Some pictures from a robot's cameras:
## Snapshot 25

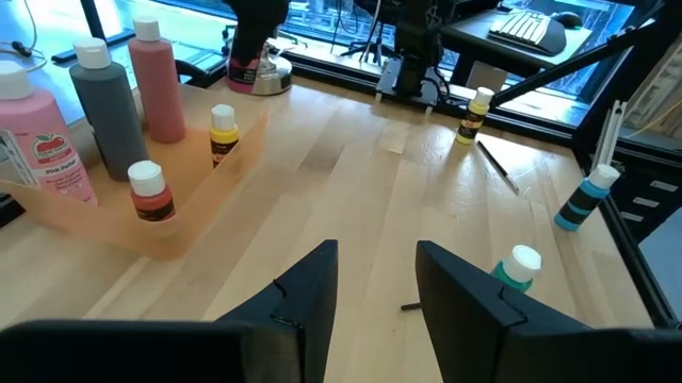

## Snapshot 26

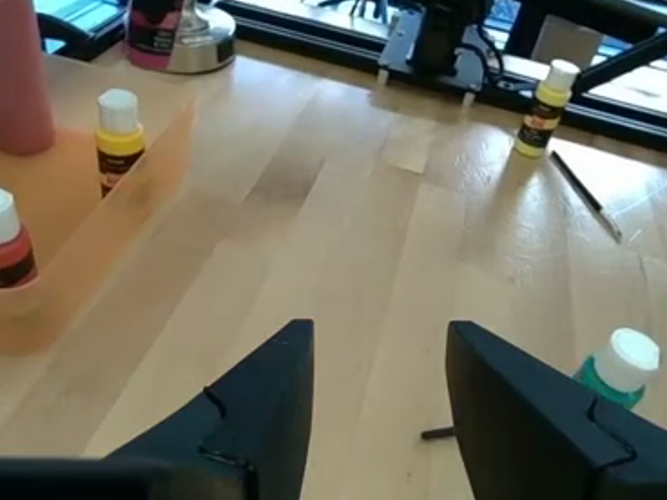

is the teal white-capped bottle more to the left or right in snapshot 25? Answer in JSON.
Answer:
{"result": "right"}
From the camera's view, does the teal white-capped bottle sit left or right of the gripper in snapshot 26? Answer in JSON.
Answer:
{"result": "right"}
